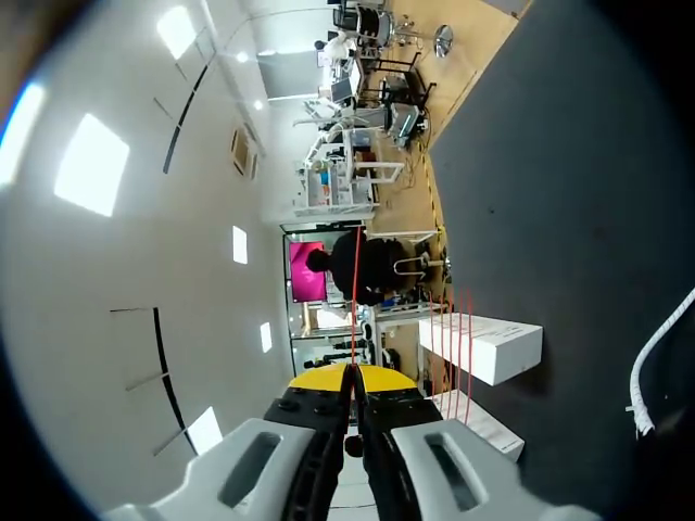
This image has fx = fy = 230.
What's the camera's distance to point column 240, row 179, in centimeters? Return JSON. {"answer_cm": 351.3}
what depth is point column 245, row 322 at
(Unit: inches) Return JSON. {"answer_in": 139.8}
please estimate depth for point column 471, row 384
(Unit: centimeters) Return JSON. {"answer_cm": 44.1}
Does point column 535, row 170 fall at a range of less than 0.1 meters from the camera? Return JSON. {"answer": false}
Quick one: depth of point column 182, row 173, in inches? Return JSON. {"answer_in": 71.3}
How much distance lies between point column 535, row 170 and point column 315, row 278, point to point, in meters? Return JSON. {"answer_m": 2.206}
